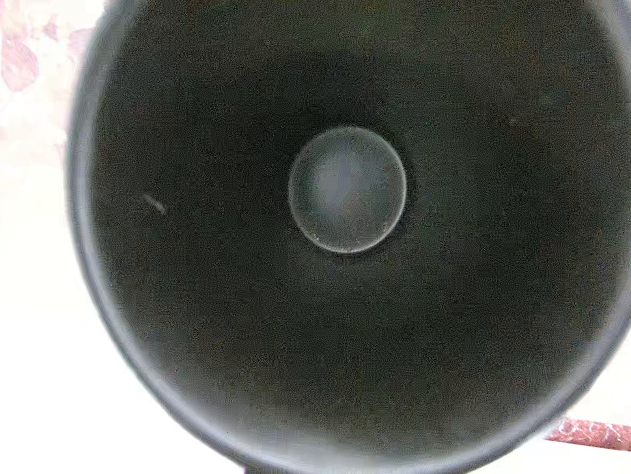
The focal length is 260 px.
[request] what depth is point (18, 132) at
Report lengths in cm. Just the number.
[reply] 16.4
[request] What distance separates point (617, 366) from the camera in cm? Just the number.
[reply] 15.0
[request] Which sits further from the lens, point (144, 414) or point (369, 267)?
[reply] point (144, 414)
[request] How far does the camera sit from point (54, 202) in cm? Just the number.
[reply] 17.1
